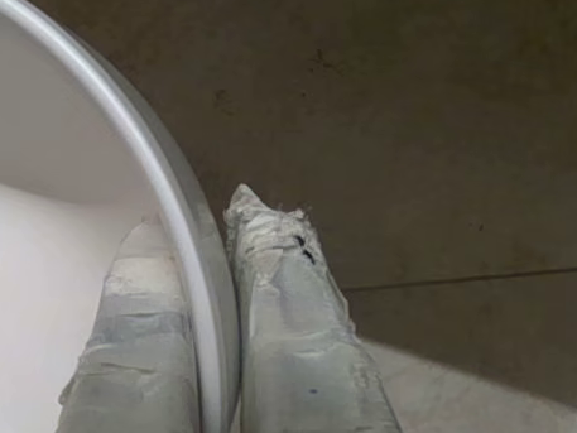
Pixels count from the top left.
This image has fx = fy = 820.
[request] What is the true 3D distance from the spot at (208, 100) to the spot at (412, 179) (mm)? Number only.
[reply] 172
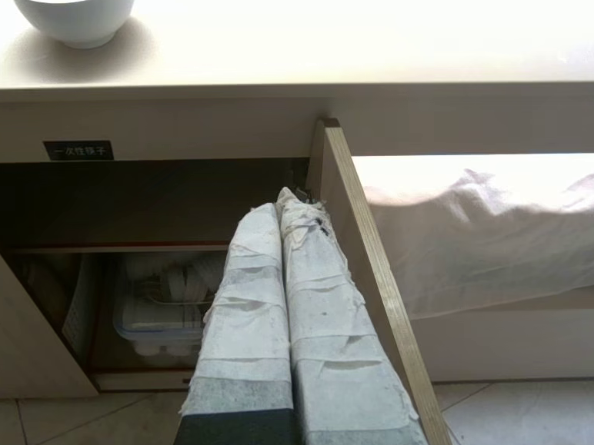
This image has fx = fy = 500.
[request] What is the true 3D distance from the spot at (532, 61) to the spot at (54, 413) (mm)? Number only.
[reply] 1178
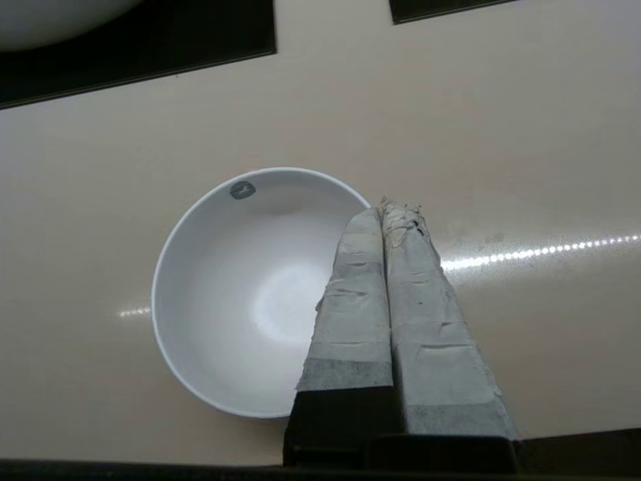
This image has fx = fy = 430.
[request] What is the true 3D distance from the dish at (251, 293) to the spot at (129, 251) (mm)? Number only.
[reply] 97
